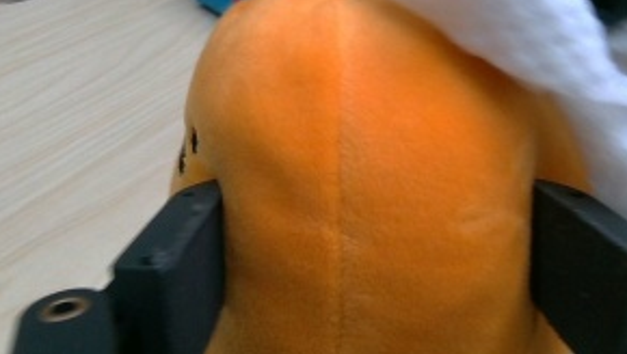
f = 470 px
Question: Which is the closer of the two, pixel (191, 5) or pixel (580, 67)?
a: pixel (580, 67)
b: pixel (191, 5)
Answer: a

Question: For this image, determine the depth of the wipe at pixel (545, 59).
a: 0.084 meters
b: 0.127 meters
Answer: a

Question: What distance is pixel (7, 55) from the camera at?
a: 0.486 meters
b: 0.327 meters
Answer: b

Question: Please tell me the depth of pixel (286, 320) as seen from the camera.
a: 0.127 meters
b: 0.080 meters
c: 0.050 meters
Answer: b

Question: Estimate how far from the lens pixel (331, 301) is.
a: 0.077 meters
b: 0.269 meters
c: 0.041 meters
d: 0.144 meters
Answer: a

Question: Please compare pixel (150, 175) and pixel (55, 286) and say which is nearer to the camera.
a: pixel (55, 286)
b: pixel (150, 175)
Answer: a

